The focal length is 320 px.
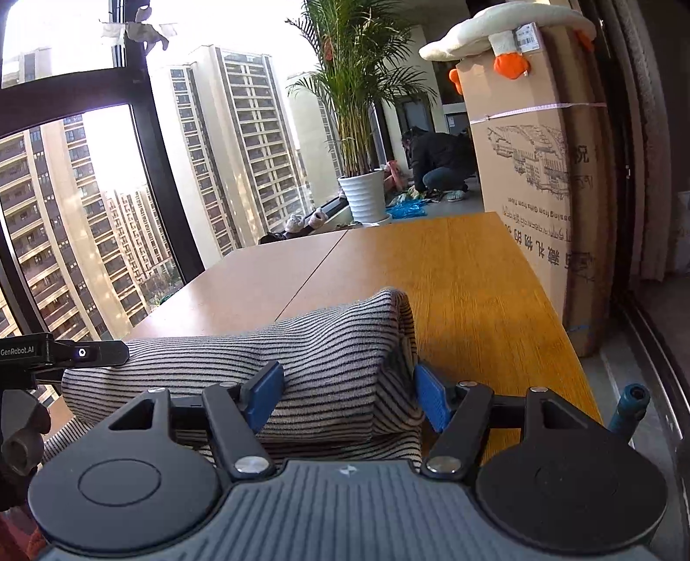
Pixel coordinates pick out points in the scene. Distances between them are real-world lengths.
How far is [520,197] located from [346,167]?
1557mm

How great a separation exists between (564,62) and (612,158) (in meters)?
0.279

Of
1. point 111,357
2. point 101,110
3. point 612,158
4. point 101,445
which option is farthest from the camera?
point 101,110

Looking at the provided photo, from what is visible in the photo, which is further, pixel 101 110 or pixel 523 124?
pixel 101 110

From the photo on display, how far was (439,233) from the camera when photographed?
0.461 metres

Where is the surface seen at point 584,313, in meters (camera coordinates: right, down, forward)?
(0.639, 0.081, 0.697)

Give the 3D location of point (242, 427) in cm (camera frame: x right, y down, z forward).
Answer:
(-2.5, 3.5, 7.0)

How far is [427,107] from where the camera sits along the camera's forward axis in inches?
138.41

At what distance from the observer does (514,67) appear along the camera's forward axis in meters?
0.536

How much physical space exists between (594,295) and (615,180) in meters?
0.312

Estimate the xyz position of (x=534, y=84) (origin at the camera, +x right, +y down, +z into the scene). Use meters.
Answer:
(0.417, -0.441, 0.535)

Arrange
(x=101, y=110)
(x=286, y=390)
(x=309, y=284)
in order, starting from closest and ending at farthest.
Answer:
(x=286, y=390) → (x=309, y=284) → (x=101, y=110)

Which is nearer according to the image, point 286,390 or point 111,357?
point 286,390

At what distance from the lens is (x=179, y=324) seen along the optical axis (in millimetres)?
391

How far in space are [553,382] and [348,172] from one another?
2.166 m

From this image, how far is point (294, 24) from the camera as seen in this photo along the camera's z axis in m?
1.794

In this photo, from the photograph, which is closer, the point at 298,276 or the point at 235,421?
the point at 235,421

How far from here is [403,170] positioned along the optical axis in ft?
12.540

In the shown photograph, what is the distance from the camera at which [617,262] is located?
87.1 cm

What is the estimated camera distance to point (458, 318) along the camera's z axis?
0.853ft

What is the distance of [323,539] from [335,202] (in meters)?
2.442

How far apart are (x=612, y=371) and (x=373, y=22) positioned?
6.992ft

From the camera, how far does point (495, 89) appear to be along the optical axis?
70.4 centimetres
